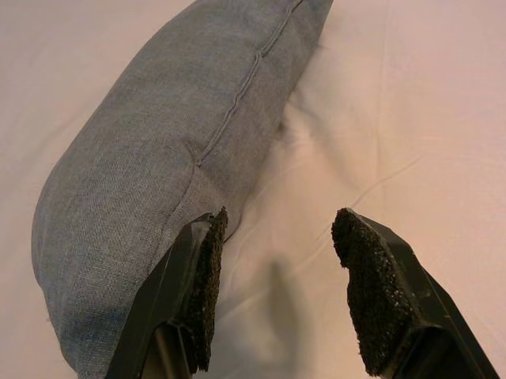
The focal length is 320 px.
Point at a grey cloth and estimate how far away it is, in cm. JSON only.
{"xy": [171, 149], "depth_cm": 17.4}
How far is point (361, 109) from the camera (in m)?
0.27
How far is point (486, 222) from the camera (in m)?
0.21
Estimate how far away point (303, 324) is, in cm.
19.5
